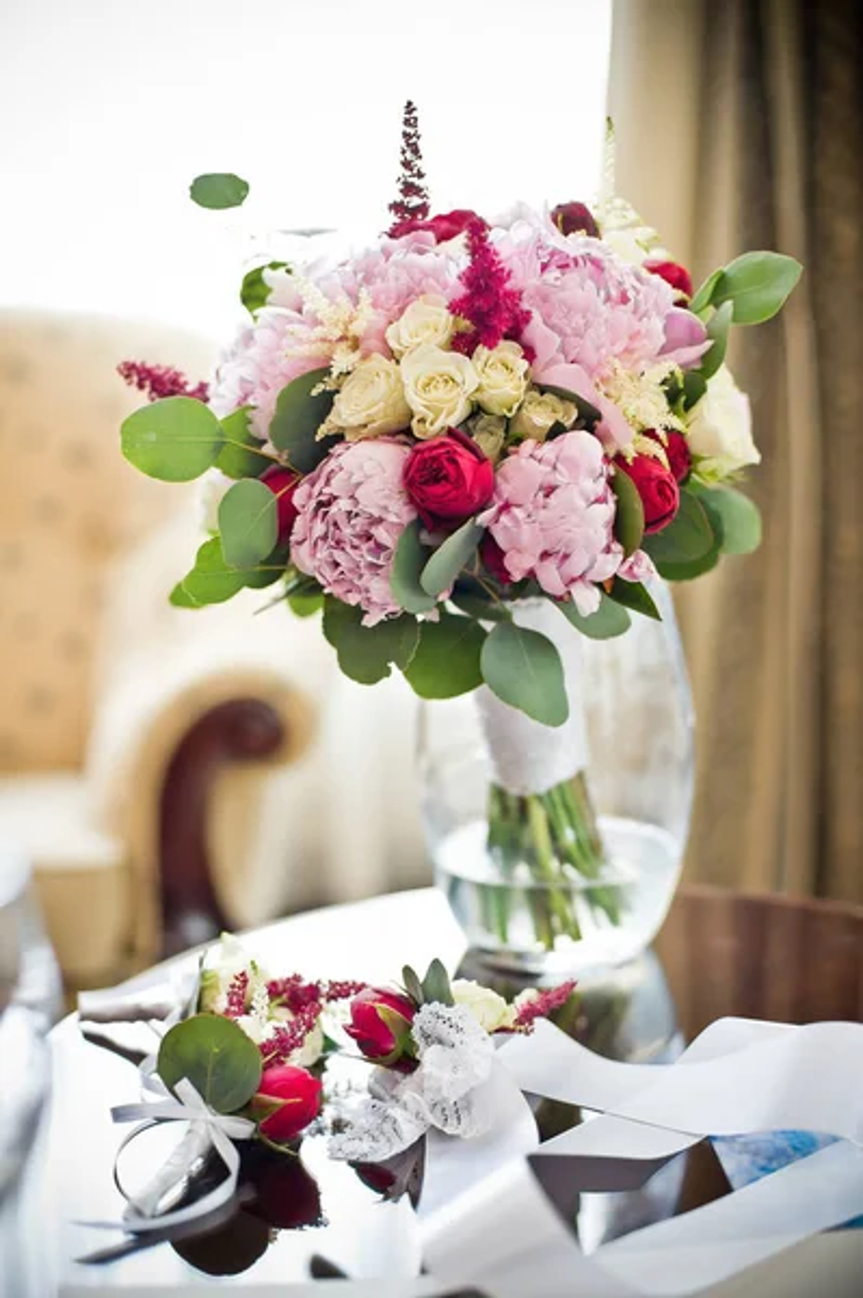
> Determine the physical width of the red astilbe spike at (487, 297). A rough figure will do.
3 cm
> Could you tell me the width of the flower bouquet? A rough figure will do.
27 cm
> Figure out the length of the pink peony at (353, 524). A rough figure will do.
8 cm
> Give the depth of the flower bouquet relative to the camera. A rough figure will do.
89 cm
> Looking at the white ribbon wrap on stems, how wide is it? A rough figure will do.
6 cm
